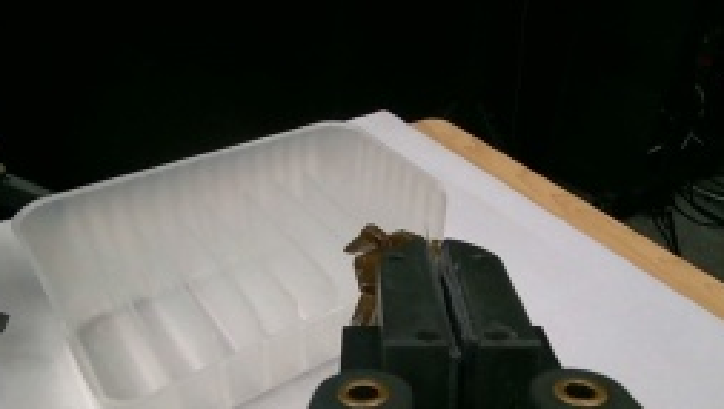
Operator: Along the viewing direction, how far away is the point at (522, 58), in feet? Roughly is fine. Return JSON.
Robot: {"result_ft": 5}
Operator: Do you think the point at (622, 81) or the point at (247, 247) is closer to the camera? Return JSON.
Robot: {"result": "point at (247, 247)"}
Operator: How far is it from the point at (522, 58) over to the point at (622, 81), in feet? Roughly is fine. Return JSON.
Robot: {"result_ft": 1}
